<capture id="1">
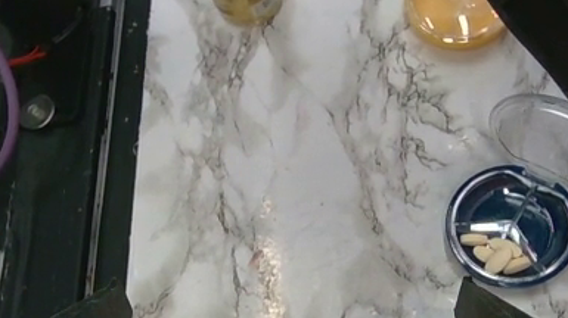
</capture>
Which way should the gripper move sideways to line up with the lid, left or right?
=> right
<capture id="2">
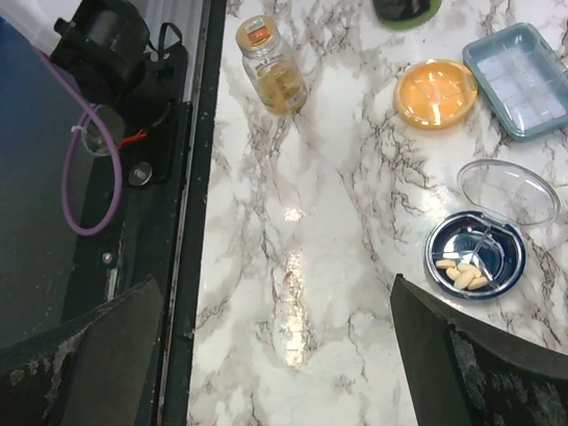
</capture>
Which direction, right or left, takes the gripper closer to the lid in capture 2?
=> right
